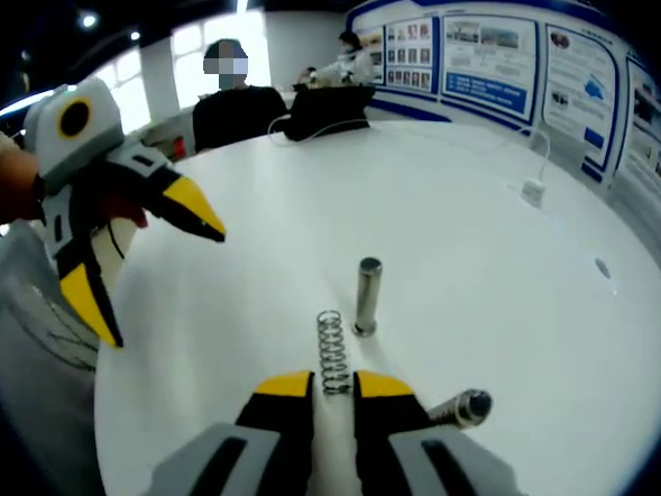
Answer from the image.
Prompt: Let me know the depth of the upright pin @ (366, 292). In mm, please.
Response: 115

Prompt: How far does the spring @ (331, 341) lie from the point of view of this shot? In mm, please.
Response: 138

Prompt: Pixel (156, 277) is how far from the camera? In mm, please.
Response: 189

